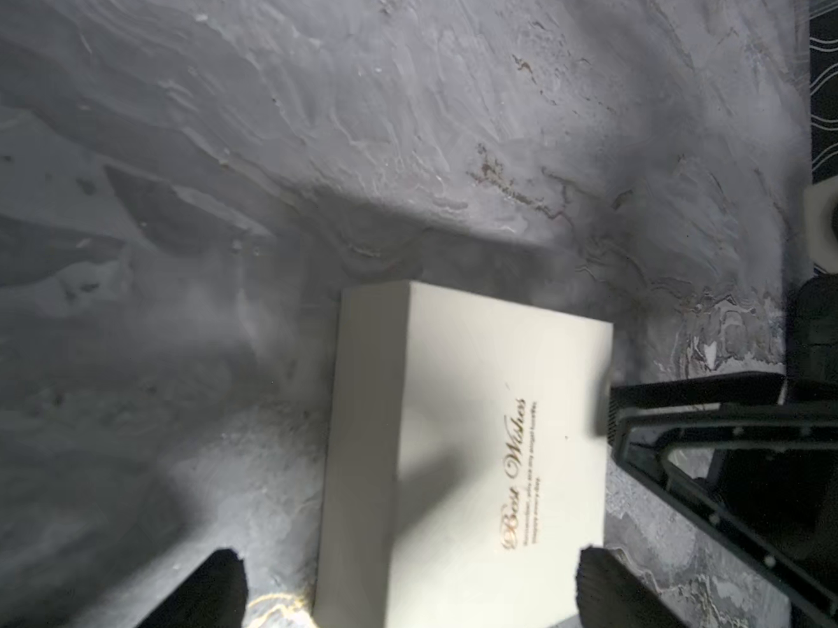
1. What's the spacing between the jaw tips and the box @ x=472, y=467?
Roughly 30 millimeters
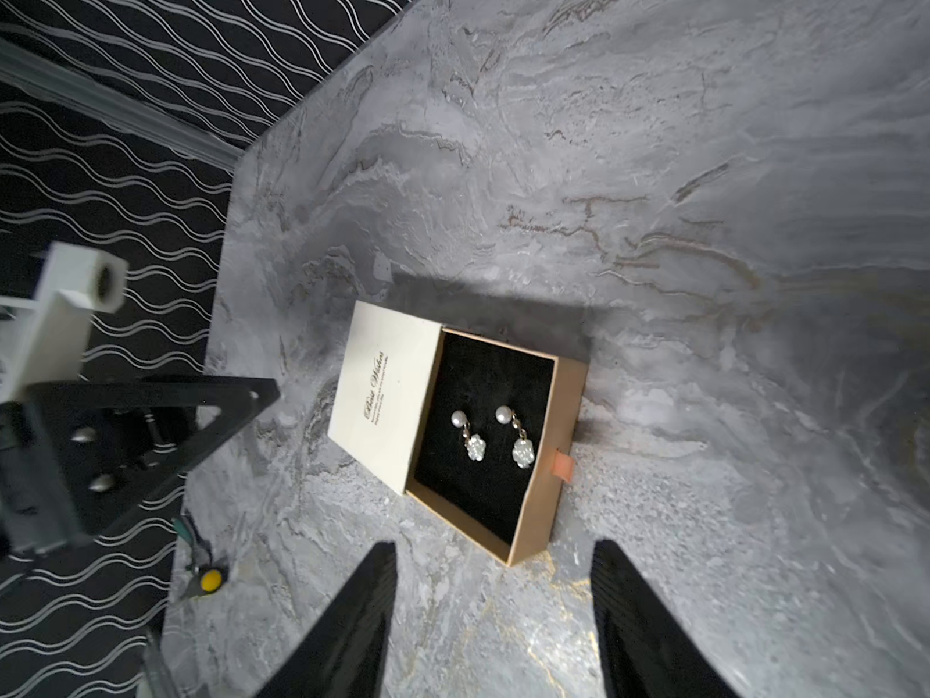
2. What's the spacing between the jaw tips and the tan drawer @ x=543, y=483?
Roughly 82 millimeters
